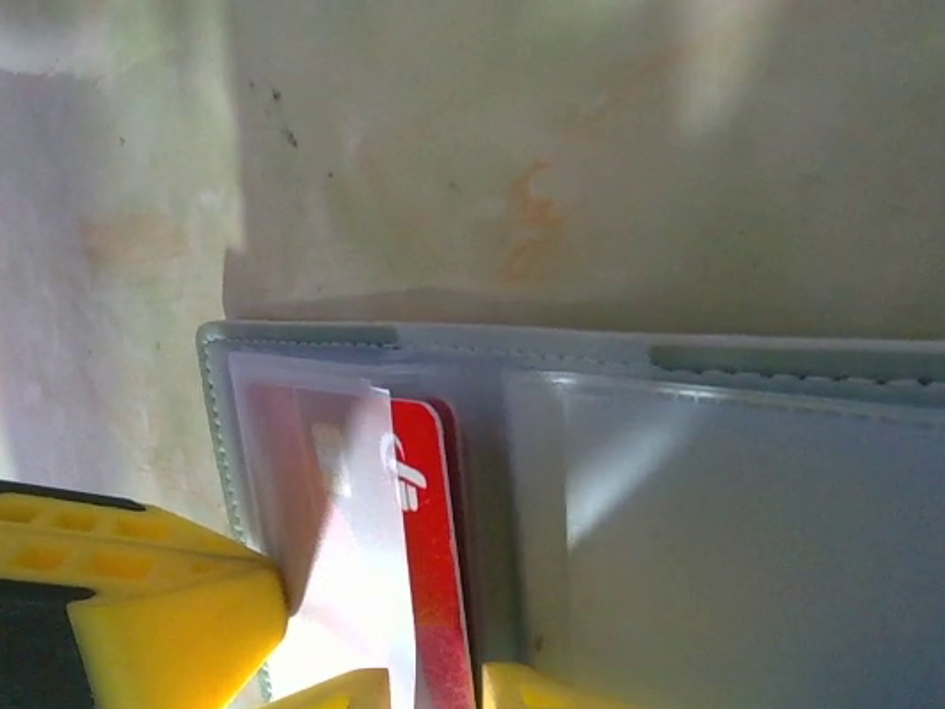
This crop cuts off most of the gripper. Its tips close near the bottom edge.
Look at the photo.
Query: What's the offset between my fingertips and the card holder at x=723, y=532, per axis of my own frame?
Result: Right: 1.2 inches, then up: 1.2 inches, then back: 0.2 inches.
Query: Work out how much the end effector should move sideways and vertically to point at the red credit card at x=420, y=461.
Result: Left: 0.1 inches, then up: 1.2 inches.
Query: Along the approach axis, how far is the red credit card at x=420, y=461 ahead of the jaws?
Result: 0.5 inches.
